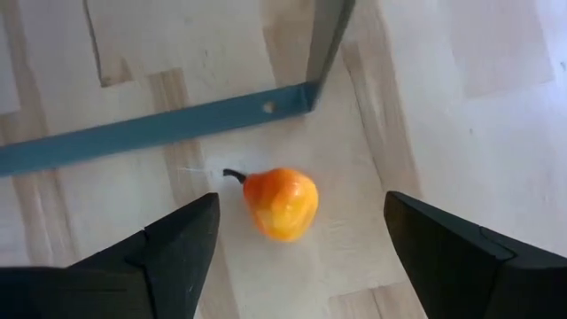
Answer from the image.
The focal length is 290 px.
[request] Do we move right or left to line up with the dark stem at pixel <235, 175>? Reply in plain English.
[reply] left
